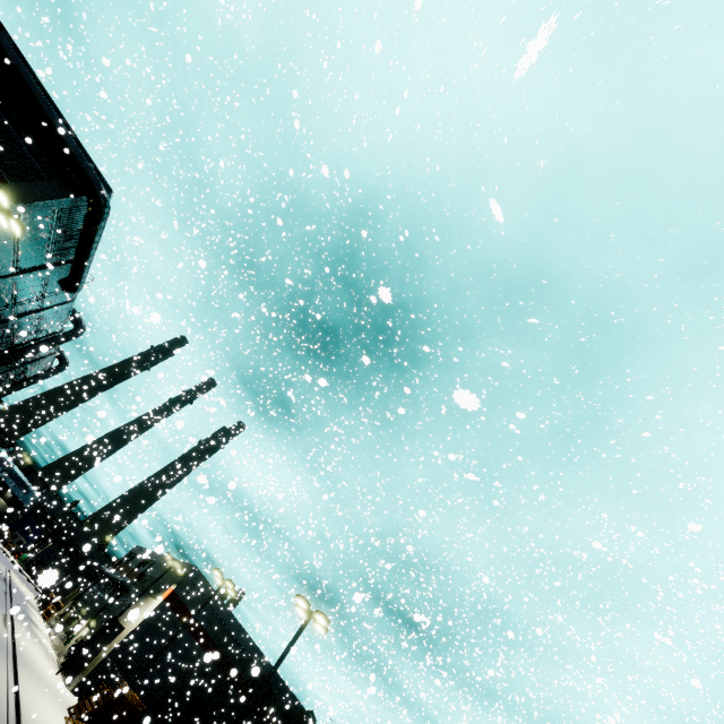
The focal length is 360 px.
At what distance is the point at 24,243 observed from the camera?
2059 centimetres

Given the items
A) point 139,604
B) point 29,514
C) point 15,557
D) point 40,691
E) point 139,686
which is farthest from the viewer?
point 29,514

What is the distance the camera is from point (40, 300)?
27.9 m

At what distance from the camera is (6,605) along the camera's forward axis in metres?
31.6

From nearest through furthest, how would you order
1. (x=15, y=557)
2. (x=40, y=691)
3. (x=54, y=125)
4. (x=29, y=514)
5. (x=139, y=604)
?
(x=54, y=125), (x=40, y=691), (x=139, y=604), (x=15, y=557), (x=29, y=514)

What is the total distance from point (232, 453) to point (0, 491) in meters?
99.9

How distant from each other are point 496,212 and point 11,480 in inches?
4137

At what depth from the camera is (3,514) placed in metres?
74.4

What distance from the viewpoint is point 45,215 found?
19.4 m

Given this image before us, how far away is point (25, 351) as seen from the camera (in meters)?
31.9

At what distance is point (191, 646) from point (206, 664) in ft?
7.60

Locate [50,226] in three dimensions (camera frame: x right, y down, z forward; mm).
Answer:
(-17569, -7620, 20406)

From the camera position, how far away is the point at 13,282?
23.0 metres

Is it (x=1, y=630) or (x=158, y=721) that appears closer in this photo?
(x=1, y=630)

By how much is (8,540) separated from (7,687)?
67.9m

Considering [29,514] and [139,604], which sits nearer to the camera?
[139,604]

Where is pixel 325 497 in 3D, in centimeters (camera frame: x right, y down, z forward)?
(-110, 404, 1083)

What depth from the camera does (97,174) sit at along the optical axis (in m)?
19.9

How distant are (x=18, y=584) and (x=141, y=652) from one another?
28688 mm

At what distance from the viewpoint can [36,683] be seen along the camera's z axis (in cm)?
2116

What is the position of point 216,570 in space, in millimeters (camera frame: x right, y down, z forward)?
(-10277, 14756, 25594)

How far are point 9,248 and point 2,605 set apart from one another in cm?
3072

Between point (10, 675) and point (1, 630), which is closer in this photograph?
point (10, 675)
